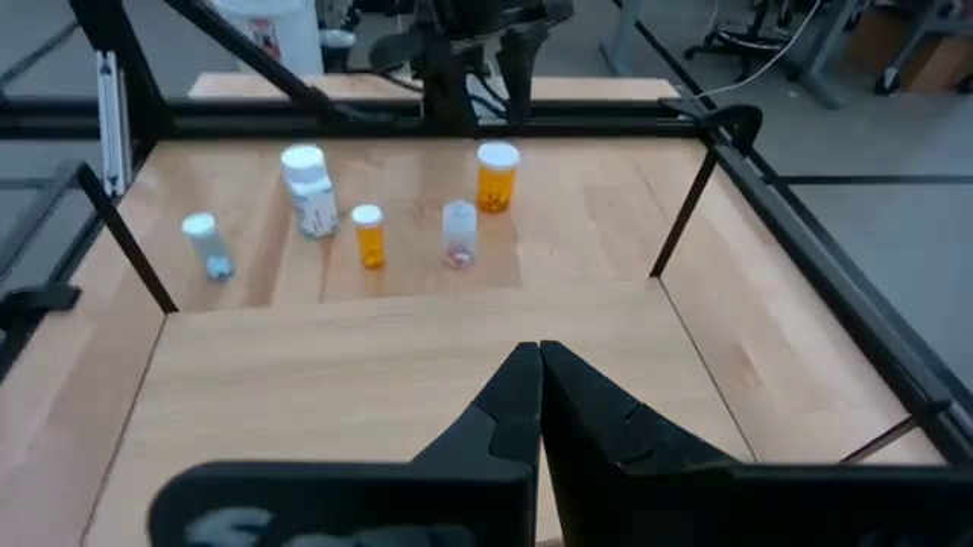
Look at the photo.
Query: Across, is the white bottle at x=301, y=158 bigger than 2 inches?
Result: Nope
